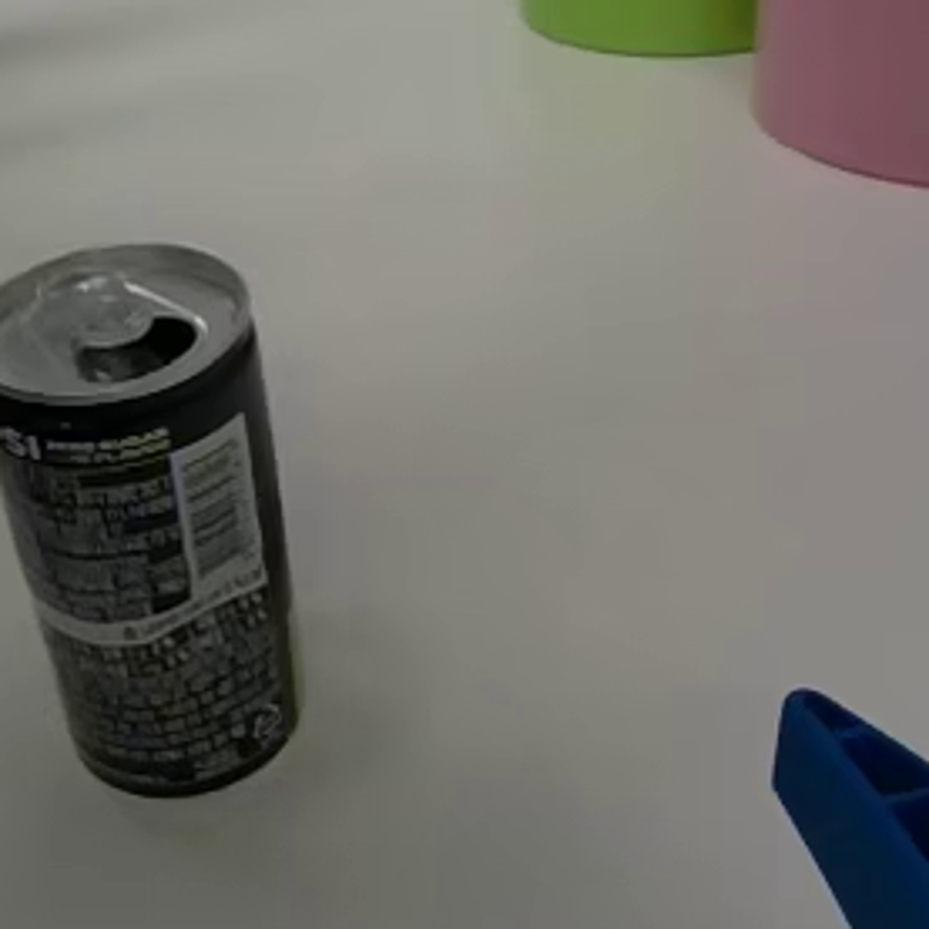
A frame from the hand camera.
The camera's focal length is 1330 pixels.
1. For my lab report, what is the width of the can at pixel (129, 441) (inches)?
Best guess: 2 inches.
2. How far into the scene is the can at pixel (129, 441), counting from the camera (inches)?
Around 9 inches.
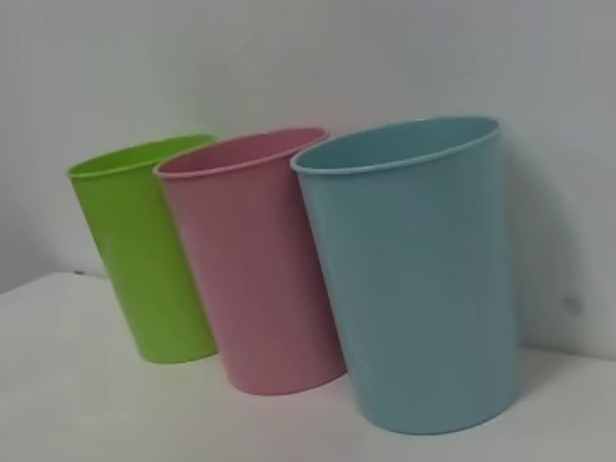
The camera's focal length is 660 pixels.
3. For my lab report, what is the width of the light blue bin at pixel (415, 261) (inches)?
Best guess: 6 inches.
4. How far into the scene is the pink bin at pixel (245, 231), counting from the camera (inches)?
Around 22 inches.
